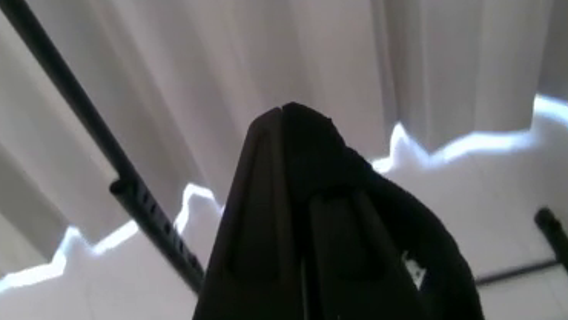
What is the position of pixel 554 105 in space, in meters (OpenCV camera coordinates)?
(0.727, -0.149, 1.398)

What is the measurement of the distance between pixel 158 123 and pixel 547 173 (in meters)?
0.975

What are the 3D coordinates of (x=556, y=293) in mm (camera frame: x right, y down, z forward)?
(591, 288, 1148)

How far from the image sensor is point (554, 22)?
113.7cm

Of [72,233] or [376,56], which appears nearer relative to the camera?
[376,56]

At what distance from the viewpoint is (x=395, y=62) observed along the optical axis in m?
1.133

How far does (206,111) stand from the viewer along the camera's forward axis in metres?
1.115

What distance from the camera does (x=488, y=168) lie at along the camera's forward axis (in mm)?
1356

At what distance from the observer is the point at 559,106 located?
1.403 meters

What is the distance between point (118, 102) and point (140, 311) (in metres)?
0.558

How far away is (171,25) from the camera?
94.1 cm

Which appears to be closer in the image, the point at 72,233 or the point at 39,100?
the point at 39,100

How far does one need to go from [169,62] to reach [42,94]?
0.279 meters

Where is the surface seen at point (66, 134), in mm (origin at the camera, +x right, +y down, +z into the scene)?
(-484, -56, 1078)

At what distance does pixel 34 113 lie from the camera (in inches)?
40.22

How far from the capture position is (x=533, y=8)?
1086 millimetres

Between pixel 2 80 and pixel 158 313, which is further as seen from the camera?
pixel 158 313

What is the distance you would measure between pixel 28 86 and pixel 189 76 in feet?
1.097

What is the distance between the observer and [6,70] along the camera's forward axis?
0.932 metres

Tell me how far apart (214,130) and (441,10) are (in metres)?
0.555

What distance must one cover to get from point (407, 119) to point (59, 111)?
836 mm
